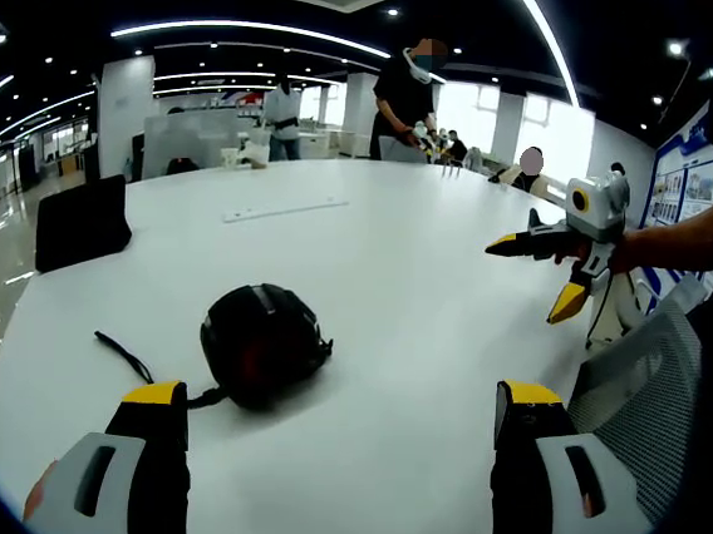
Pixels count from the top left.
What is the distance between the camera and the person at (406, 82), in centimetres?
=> 139.6 centimetres or so.
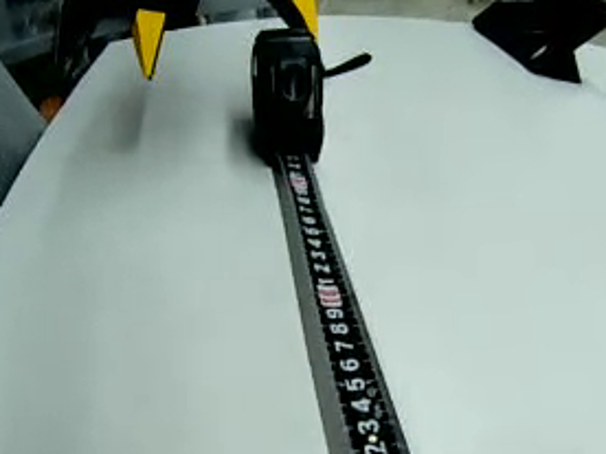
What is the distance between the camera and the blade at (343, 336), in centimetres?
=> 20.0 centimetres or so.
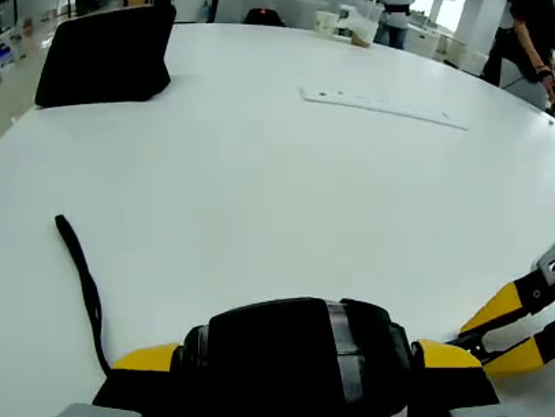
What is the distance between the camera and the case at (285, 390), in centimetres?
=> 6.6 centimetres or so.
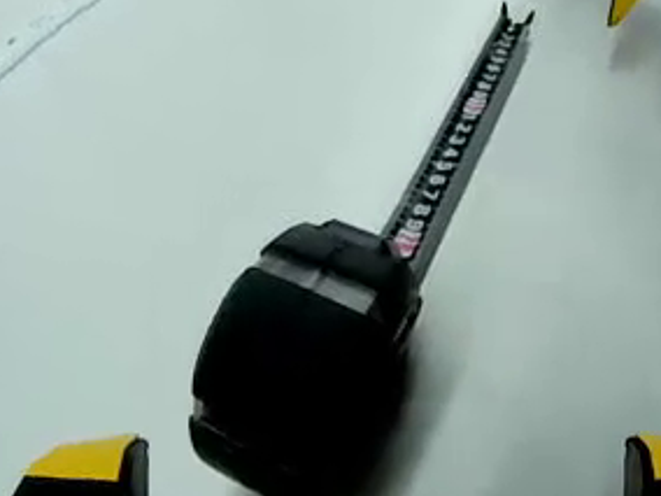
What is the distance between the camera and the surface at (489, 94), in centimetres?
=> 27.2 centimetres or so.
